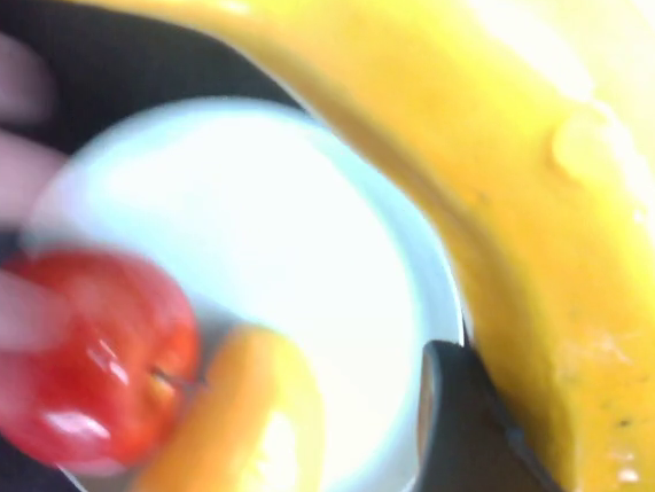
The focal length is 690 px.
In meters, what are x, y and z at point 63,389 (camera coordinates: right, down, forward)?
(-0.095, 0.052, 0.249)

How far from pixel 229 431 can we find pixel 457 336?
100 mm

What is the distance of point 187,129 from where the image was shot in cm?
28.7

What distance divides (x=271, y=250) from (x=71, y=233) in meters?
0.09

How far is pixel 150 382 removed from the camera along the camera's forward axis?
264 millimetres

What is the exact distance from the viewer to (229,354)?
0.949 feet

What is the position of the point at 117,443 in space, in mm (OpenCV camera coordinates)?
(-79, 74, 259)

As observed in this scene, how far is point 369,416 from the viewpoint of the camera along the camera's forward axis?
0.30 metres

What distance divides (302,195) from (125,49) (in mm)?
95

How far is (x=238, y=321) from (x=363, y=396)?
6.3 cm

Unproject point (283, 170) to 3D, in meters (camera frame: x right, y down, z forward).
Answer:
(-0.018, -0.031, 0.286)

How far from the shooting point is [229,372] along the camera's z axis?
0.28 meters

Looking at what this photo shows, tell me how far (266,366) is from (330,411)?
38 millimetres

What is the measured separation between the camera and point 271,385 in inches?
11.10

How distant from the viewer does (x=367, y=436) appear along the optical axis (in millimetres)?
300

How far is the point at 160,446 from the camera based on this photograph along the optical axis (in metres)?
0.28

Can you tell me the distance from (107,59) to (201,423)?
0.16 m

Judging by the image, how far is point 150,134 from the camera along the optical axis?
28.8 cm
